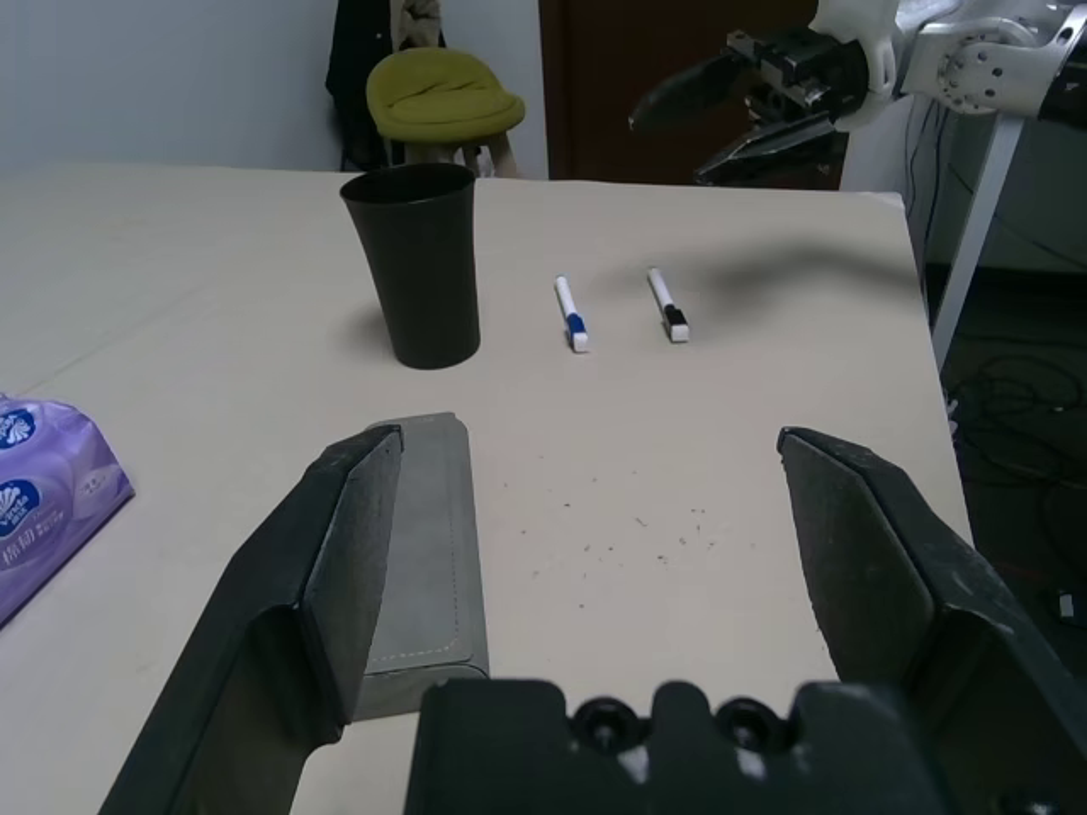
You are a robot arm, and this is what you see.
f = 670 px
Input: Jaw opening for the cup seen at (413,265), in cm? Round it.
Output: 6cm
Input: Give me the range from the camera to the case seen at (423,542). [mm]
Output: 279mm
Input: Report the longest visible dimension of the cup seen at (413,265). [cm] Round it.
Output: 13cm
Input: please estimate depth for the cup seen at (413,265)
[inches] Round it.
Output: 15in
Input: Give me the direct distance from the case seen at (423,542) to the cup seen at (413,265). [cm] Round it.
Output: 18cm
